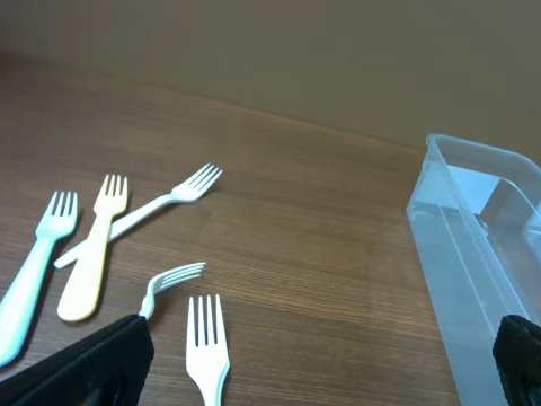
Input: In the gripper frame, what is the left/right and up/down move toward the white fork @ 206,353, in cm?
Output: 7.9 cm left and 12.5 cm down
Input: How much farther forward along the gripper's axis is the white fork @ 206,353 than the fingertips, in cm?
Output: 10.4 cm
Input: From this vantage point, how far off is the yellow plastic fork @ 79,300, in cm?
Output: 24.8 cm
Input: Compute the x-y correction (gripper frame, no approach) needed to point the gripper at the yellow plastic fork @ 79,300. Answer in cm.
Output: 16.8 cm left and 9.6 cm down
